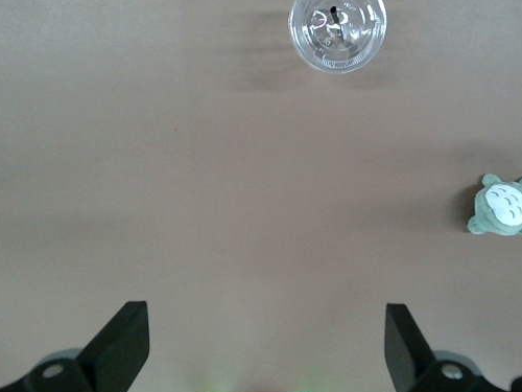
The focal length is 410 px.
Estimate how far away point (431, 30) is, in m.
0.55
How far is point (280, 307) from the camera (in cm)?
64.8
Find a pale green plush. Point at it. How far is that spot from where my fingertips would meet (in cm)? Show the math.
Where the fingertips would meet: at (271, 314), depth: about 16.4 cm
Pale green plush: at (507, 207), depth: about 55.9 cm
Ahead = object depth - fingertip depth = 55.9 - 16.4 = 39.5 cm
Right of the fingertips: about 30.3 cm
Down from the fingertips: about -0.3 cm
Distance = sqrt(ahead^2 + right^2 + down^2) = sqrt(39.5^2 + 30.3^2 + (-0.3)^2) = 49.8 cm
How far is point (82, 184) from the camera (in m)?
0.58
